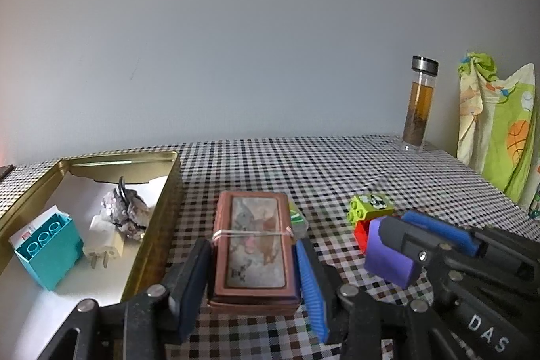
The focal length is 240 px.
- gripper aperture needed for the brown card box near (x=254, y=276)?
A) 3.8 centimeters
B) 2.6 centimeters
- A
- Between the brown card box near (x=254, y=276) and the white plug near (x=104, y=242), what's closest to the camera?
A) the brown card box
B) the white plug
- A
